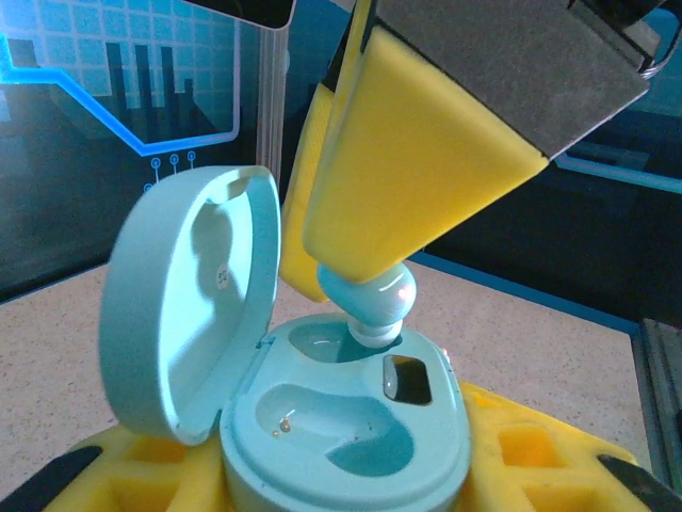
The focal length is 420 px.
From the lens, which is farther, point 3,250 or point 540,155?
point 3,250

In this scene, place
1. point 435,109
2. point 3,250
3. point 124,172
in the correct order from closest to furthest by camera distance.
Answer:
point 435,109 → point 3,250 → point 124,172

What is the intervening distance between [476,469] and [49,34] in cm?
62.9

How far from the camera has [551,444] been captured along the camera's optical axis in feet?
0.206

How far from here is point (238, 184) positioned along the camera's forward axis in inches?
2.69

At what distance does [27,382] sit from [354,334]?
448mm

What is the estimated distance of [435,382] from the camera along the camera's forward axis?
2.89 inches

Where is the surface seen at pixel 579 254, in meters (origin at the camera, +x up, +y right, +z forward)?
(0.002, 0.380, 0.656)

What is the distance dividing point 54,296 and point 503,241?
2.213 ft

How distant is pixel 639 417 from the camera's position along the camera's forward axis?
449 mm

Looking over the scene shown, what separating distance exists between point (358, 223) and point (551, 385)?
500mm

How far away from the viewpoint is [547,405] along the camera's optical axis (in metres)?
0.450

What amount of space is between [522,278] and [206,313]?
72.2cm

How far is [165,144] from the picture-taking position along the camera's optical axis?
669mm

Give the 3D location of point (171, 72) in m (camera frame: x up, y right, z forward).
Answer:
(0.283, -0.262, 0.635)

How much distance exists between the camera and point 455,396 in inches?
2.80

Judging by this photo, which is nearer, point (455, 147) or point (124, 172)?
point (455, 147)

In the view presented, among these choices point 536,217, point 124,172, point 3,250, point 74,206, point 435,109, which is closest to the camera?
point 435,109

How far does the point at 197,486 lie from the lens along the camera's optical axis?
0.176 ft

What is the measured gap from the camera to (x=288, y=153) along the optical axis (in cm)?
86.5

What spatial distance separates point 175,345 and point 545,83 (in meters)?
0.073

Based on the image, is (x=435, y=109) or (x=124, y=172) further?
(x=124, y=172)

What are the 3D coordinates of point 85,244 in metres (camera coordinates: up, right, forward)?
(0.015, -0.373, 0.602)
